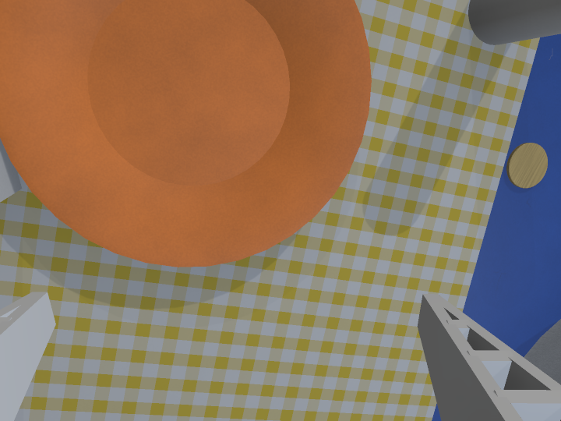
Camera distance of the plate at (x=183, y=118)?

Roughly 19.6 centimetres from the viewpoint.

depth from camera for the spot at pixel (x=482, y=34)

It's 22.0 centimetres away.

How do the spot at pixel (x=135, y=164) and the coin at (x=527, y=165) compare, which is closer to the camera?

The spot at pixel (x=135, y=164).

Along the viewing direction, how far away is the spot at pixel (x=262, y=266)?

It's 22.2 centimetres away.

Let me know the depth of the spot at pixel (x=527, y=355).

It's 24.9 centimetres away.

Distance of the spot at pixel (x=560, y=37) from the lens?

The spot at pixel (x=560, y=37) sits about 23.7 centimetres away.

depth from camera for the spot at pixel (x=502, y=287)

That's 25.8 centimetres.

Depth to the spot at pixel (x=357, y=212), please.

It's roughly 22.8 centimetres from the lens.

